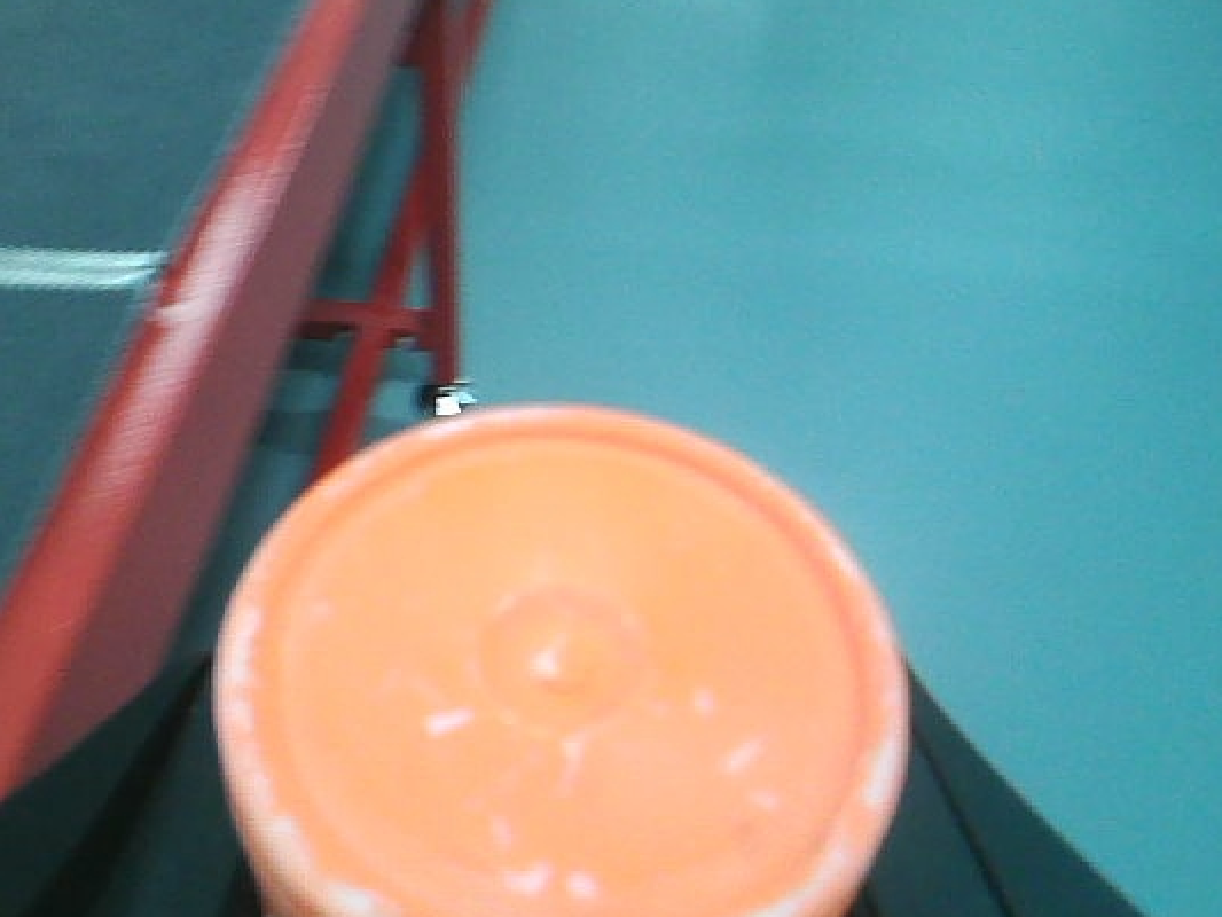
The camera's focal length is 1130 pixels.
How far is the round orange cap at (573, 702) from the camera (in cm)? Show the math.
Real size ≈ 5.2 cm
Edges: (216, 702), (906, 702)
Size in pixels = 906 − 216 = 690 px
Distance = focal length × real size / size in pixels = 1130 × 5.2 / 690 = 8.5 cm
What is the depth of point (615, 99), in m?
2.085
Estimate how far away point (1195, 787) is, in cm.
122.4
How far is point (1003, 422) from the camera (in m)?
1.550
